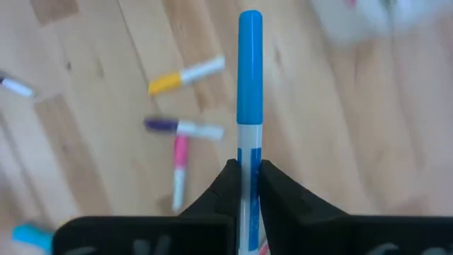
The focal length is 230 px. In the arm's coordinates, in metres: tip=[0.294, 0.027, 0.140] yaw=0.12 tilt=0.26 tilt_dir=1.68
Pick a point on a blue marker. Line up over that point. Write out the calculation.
Blue marker: at (249, 120)
Spot straight below the gripper: (236, 131)
Gap right in the image ≈ -0.002 m
Gap up in the image ≈ 0.023 m
Image right, in the arm's axes = (cos(yaw), sin(yaw)) = (cos(0.12), sin(0.12)) = (0.993, 0.120)
Image up, in the arm's axes = (-sin(yaw), cos(yaw)) = (-0.120, 0.993)
Move = gap right * image right + gap up * image up = -0.002 * (0.993, 0.120) + 0.023 * (-0.120, 0.993) = (-0.005, 0.023) m
Goal = tip + move = (0.294, 0.027) + (-0.005, 0.023) = (0.289, 0.050) m
Distance to move = sqrt((-0.005)^2 + 0.023^2) = 0.024 m
Lined up already (within 0.02 m)? 0.024 >= 0.02, so no
